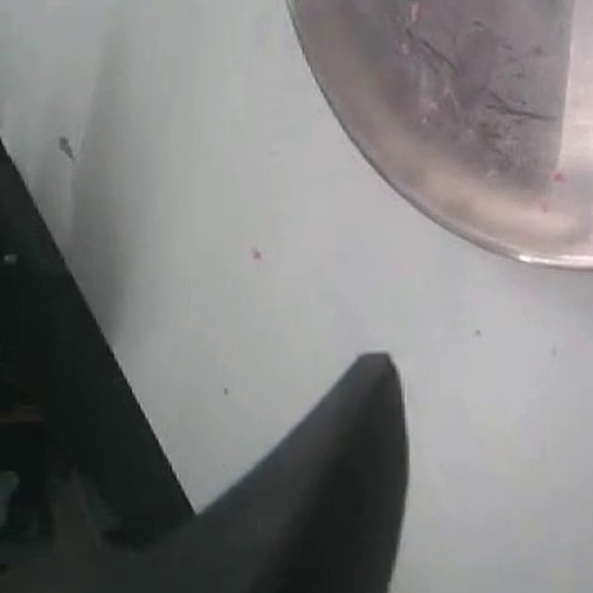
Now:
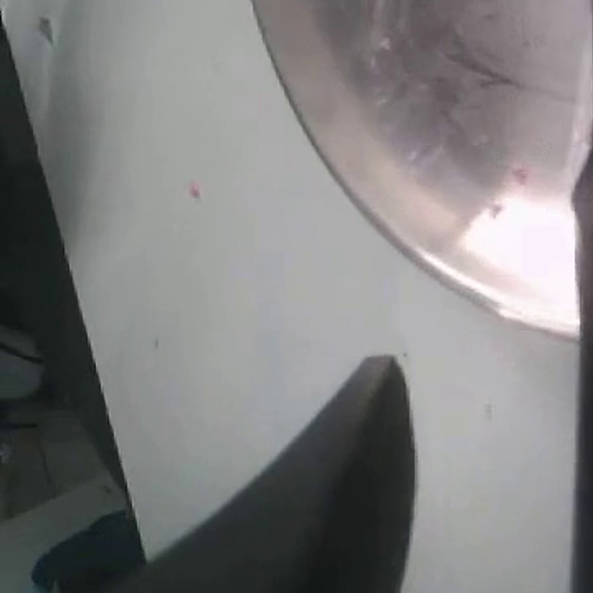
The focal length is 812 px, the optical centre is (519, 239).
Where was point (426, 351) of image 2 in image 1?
[495, 322]
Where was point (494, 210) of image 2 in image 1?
[543, 205]
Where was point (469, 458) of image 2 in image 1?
[543, 390]
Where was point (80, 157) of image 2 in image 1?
[118, 253]
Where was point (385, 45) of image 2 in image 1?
[433, 106]
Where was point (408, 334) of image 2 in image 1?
[477, 314]
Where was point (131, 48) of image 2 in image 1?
[168, 150]
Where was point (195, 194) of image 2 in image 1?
[255, 256]
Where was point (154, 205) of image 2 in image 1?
[210, 275]
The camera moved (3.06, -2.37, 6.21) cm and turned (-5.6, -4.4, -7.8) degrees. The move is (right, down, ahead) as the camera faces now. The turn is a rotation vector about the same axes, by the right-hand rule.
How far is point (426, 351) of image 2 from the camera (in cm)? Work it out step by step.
Same point in image 1: (495, 322)
Lens distortion: small
Without the rotation = (495, 322) rotated by (5.6, 4.4, 7.8) degrees = (552, 243)
Parallax in x = 552 - 426 = 126 px
Pixels from centre = 552 - 519 = 33 px
Depth = (focal length × move right - pixels from centre × move ahead) / parallax = (812 × 3.06 - 33 × 6.21) / 126 = (2484.72 - 204.93) / 126 = 2279.79 / 126 = 18.1 cm
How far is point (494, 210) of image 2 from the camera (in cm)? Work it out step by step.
Same point in image 1: (543, 205)
Lens distortion: small
Without the rotation = (543, 205) rotated by (5.6, 4.4, 7.8) degrees = (616, 133)
Parallax in x = 616 - 494 = 122 px
Pixels from centre = 616 - 519 = 97 px
Depth = (focal length × move right - pixels from centre × move ahead) / parallax = (812 × 3.06 - 97 × 6.21) / 122 = (2484.72 - 602.37) / 122 = 1882.35 / 122 = 15.4 cm
